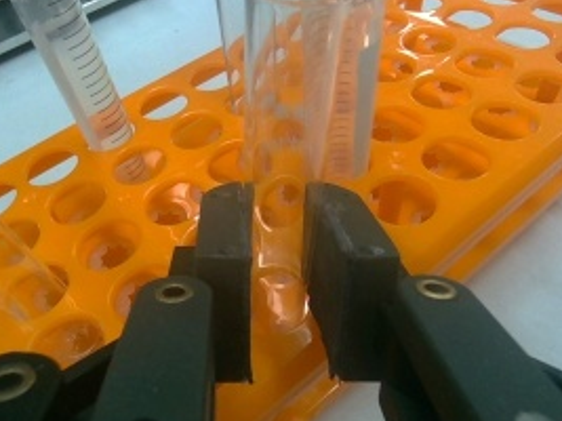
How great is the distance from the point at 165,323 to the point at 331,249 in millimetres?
34

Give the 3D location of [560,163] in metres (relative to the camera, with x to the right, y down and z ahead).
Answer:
(0.080, -0.013, 0.138)

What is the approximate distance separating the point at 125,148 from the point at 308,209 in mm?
85

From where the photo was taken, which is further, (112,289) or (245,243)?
(112,289)

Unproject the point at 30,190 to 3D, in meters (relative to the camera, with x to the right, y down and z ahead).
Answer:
(-0.080, -0.006, 0.140)

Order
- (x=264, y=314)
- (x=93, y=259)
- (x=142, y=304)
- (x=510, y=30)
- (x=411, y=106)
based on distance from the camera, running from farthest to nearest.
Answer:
1. (x=510, y=30)
2. (x=411, y=106)
3. (x=93, y=259)
4. (x=264, y=314)
5. (x=142, y=304)

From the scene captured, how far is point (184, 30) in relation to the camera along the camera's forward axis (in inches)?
11.89

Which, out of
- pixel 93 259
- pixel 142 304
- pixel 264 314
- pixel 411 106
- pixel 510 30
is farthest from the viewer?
pixel 510 30

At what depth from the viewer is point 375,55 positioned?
0.103 meters

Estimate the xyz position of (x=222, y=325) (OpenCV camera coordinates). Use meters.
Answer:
(-0.010, 0.020, 0.079)

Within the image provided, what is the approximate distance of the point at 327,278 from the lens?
0.088m

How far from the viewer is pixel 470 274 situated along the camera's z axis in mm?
145

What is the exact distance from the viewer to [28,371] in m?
0.058

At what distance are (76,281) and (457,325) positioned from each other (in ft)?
0.306

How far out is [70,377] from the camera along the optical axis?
0.065 m

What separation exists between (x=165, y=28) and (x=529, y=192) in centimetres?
25.7

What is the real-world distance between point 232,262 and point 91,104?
0.289 ft

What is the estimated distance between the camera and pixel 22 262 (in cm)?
10.6

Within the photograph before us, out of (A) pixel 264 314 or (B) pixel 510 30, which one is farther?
(B) pixel 510 30

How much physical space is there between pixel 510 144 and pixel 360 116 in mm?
49

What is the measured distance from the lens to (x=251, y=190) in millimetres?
89

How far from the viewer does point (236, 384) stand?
9.0 cm

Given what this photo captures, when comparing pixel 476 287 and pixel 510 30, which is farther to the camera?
pixel 510 30
